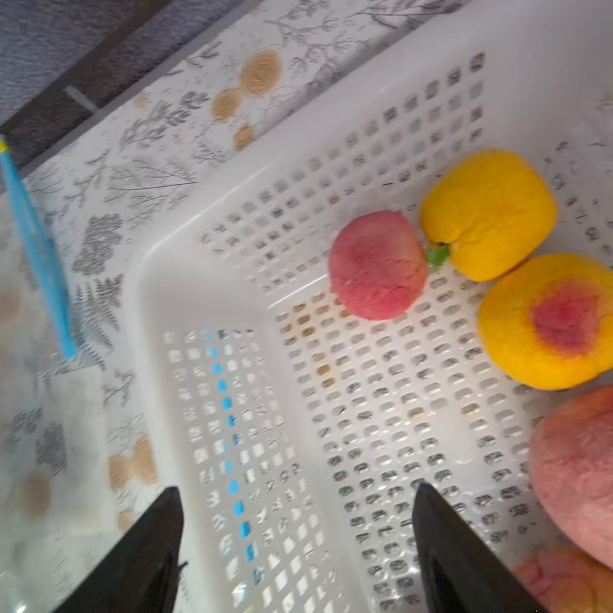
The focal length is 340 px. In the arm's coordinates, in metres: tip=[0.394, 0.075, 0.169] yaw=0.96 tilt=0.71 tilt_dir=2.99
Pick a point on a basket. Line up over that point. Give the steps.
Basket: at (311, 409)
Going straight down, the gripper lands at: (376, 424)
Gap right in the image: about -0.048 m
Gap up in the image: about 0.007 m
Image right, in the arm's axes = (cos(yaw), sin(yaw)) = (cos(0.96), sin(0.96)) = (0.574, 0.819)
Image up, in the arm's axes = (-sin(yaw), cos(yaw)) = (-0.819, 0.574)
Move = gap right * image right + gap up * image up = -0.048 * (0.574, 0.819) + 0.007 * (-0.819, 0.574) = (-0.033, -0.035) m
Target = tip + move = (0.394, 0.075) + (-0.033, -0.035) = (0.361, 0.040) m
Distance to move = sqrt((-0.033)^2 + (-0.035)^2) = 0.048 m
Lined up to begin with (within 0.02 m)? 0.048 >= 0.02, so no
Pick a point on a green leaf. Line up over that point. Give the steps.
Green leaf: at (437, 254)
Going straight down, the gripper lands at: (376, 424)
Gap right in the image: about 0.044 m
Gap up in the image: about 0.098 m
Image right, in the arm's axes = (cos(yaw), sin(yaw)) = (cos(0.96), sin(0.96)) = (0.574, 0.819)
Image up, in the arm's axes = (-sin(yaw), cos(yaw)) = (-0.819, 0.574)
Move = gap right * image right + gap up * image up = 0.044 * (0.574, 0.819) + 0.098 * (-0.819, 0.574) = (-0.055, 0.092) m
Target = tip + move = (0.394, 0.075) + (-0.055, 0.092) = (0.339, 0.167) m
Distance to move = sqrt((-0.055)^2 + 0.092^2) = 0.107 m
Lined up to begin with (within 0.02 m)? 0.107 >= 0.02, so no
